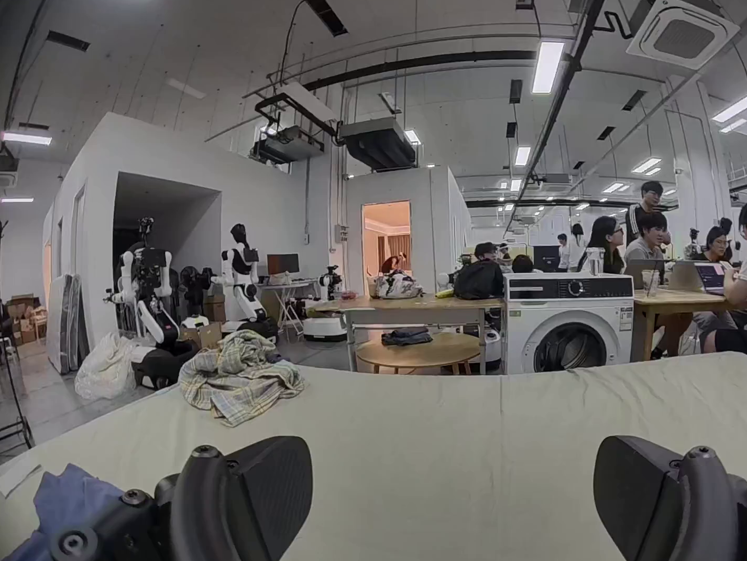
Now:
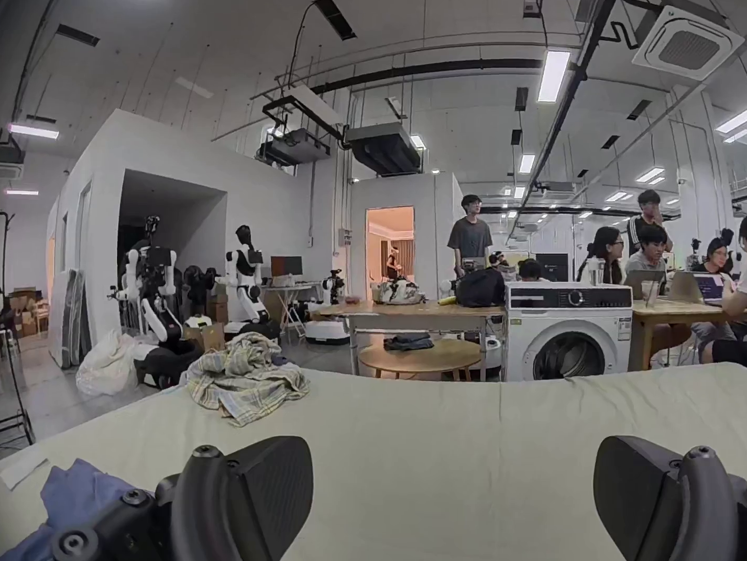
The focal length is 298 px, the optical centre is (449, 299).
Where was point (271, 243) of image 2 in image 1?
[267, 241]
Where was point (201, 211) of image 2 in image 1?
[196, 211]
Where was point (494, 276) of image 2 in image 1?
[491, 268]
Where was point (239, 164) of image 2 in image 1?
[232, 163]
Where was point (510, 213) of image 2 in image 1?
[507, 206]
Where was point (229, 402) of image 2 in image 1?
[221, 402]
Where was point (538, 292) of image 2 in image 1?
[537, 283]
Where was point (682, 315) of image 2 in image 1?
[684, 304]
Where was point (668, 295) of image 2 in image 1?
[668, 285]
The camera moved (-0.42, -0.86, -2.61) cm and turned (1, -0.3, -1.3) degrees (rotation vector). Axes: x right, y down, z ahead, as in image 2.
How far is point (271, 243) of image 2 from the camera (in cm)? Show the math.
Same point in image 1: (267, 241)
Lens distortion: too large to triangulate
Estimated depth: about 477.4 cm
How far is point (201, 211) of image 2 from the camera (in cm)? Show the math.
Same point in image 1: (196, 211)
Lens distortion: too large to triangulate
Estimated depth: about 378.1 cm
